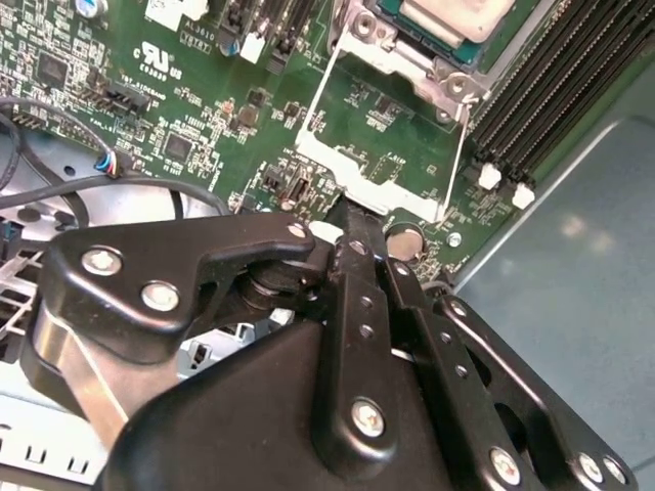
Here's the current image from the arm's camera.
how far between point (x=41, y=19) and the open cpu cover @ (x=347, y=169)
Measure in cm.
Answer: 13.9 cm
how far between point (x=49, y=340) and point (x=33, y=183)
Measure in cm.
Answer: 16.5 cm
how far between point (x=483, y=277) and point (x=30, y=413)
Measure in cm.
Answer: 22.5 cm
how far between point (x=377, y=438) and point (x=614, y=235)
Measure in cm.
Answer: 17.1 cm
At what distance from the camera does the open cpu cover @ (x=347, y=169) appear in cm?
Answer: 19.2 cm
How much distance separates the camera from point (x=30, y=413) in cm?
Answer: 17.1 cm
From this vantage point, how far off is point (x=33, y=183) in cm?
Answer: 19.4 cm
